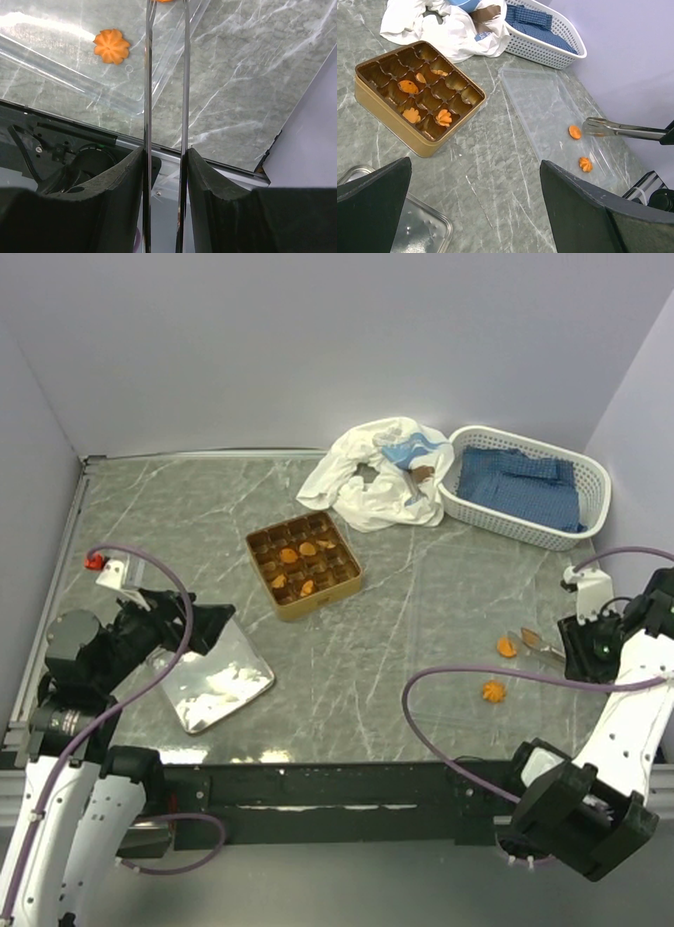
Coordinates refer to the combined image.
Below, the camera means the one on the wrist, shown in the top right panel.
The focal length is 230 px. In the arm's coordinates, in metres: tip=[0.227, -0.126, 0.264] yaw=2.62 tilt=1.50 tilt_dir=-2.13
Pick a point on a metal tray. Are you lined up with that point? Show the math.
Metal tray: pixel (429, 230)
Going straight down, the gripper lands at: (404, 237)
Gap right in the picture ≈ 0.035 m
Gap up in the picture ≈ 0.013 m
Picture right, in the arm's axes = (cos(yaw), sin(yaw)) = (cos(2.62), sin(2.62)) = (-0.867, 0.498)
Picture up, in the arm's axes = (-sin(yaw), cos(yaw)) = (-0.498, -0.867)
Move = gap right * picture right + gap up * picture up = 0.035 * (-0.867, 0.498) + 0.013 * (-0.498, -0.867) = (-0.037, 0.006) m
Target = tip + move = (0.227, -0.126) + (-0.037, 0.006) = (0.190, -0.120) m
Length of the move = sqrt((-0.037)^2 + 0.006^2) = 0.037 m
Lined up (within 0.02 m)? 0.037 >= 0.02, so no
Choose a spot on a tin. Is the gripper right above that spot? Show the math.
Tin: pixel (391, 120)
Going straight down, the gripper lands at: (404, 237)
Gap right in the picture ≈ -0.063 m
Gap up in the picture ≈ 0.172 m
Picture right, in the arm's axes = (cos(yaw), sin(yaw)) = (cos(2.62), sin(2.62)) = (-0.867, 0.498)
Picture up, in the arm's axes = (-sin(yaw), cos(yaw)) = (-0.498, -0.867)
Move = gap right * picture right + gap up * picture up = -0.063 * (-0.867, 0.498) + 0.172 * (-0.498, -0.867) = (-0.031, -0.180) m
Target = tip + move = (0.227, -0.126) + (-0.031, -0.180) = (0.196, -0.306) m
Length of the move = sqrt((-0.031)^2 + (-0.180)^2) = 0.183 m
Lined up (within 0.02 m)? 0.183 >= 0.02, so no
